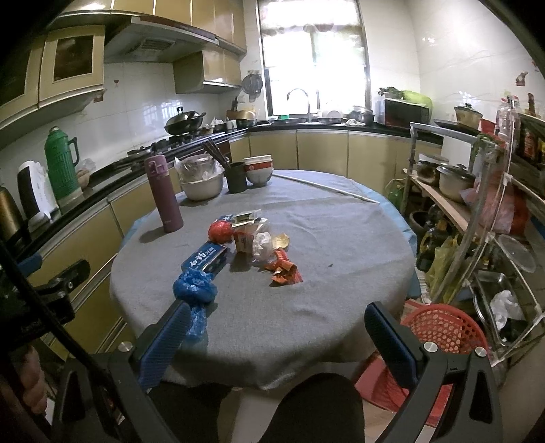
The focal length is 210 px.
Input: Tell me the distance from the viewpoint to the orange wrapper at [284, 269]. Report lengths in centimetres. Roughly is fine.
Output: approximately 37 centimeters
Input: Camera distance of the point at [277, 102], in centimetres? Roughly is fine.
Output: approximately 201 centimeters
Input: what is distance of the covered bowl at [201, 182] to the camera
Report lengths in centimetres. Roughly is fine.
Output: approximately 68 centimeters
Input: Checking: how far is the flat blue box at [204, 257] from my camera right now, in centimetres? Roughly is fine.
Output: approximately 39 centimeters
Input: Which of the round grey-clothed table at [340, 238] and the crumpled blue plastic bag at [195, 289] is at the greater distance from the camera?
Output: the round grey-clothed table
